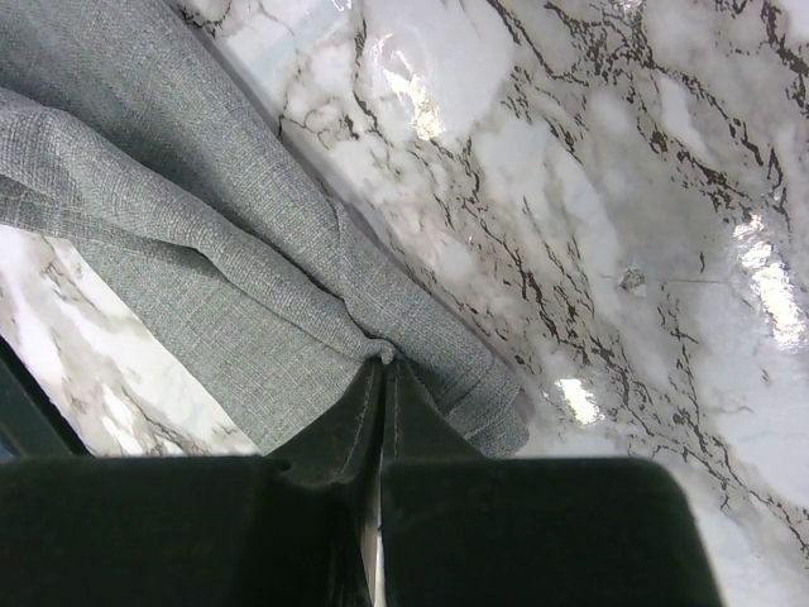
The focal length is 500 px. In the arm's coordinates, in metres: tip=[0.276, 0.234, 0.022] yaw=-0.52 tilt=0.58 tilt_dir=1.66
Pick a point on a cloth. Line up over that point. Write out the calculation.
Cloth: at (105, 152)
Spot straight below the gripper: (401, 354)
Error right in the image: about -0.071 m
Error up in the image: about 0.063 m
Image right, in the arm's axes = (cos(yaw), sin(yaw)) = (cos(-0.52), sin(-0.52)) = (0.868, -0.497)
Image up, in the arm's axes = (-sin(yaw), cos(yaw)) = (0.497, 0.868)
Move = error right * image right + error up * image up = -0.071 * (0.868, -0.497) + 0.063 * (0.497, 0.868) = (-0.030, 0.090) m
Goal = tip + move = (0.276, 0.234) + (-0.030, 0.090) = (0.246, 0.324) m
Distance to move = sqrt((-0.030)^2 + 0.090^2) = 0.095 m
Lined up before the move (within 0.02 m)? 0.095 >= 0.02, so no
